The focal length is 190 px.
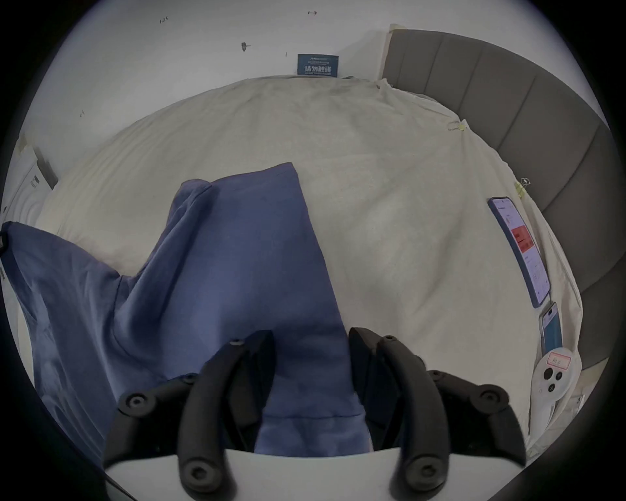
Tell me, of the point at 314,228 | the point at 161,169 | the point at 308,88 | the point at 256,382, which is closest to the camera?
the point at 256,382

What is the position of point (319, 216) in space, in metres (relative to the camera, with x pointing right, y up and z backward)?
(0.004, 0.024, -0.128)

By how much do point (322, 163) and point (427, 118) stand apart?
1.014 ft

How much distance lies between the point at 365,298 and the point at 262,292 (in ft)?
0.20

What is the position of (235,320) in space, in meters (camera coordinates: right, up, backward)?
(-0.049, -0.044, -0.105)

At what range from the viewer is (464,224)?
0.13m

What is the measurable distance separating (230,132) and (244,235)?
0.582 feet

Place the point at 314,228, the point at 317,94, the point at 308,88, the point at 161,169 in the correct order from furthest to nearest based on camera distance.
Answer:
1. the point at 308,88
2. the point at 317,94
3. the point at 161,169
4. the point at 314,228

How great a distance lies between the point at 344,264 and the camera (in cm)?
11.1

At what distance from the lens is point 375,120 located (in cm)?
22.2

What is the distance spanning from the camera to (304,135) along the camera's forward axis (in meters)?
0.19

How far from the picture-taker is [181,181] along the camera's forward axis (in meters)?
0.15

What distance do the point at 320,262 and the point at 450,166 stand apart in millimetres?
209

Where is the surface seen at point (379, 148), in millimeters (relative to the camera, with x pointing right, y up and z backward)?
(73, 114, -177)

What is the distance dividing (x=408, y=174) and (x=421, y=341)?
0.484 ft

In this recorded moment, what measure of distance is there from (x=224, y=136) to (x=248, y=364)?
24.8 centimetres

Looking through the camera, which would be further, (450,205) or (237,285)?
(450,205)

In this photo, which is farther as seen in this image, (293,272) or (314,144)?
(314,144)

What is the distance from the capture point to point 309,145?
0.17 m

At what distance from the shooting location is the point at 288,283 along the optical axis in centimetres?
11.0

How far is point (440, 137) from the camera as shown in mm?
218

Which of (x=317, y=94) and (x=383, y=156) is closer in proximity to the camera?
(x=383, y=156)

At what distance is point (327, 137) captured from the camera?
0.608 ft
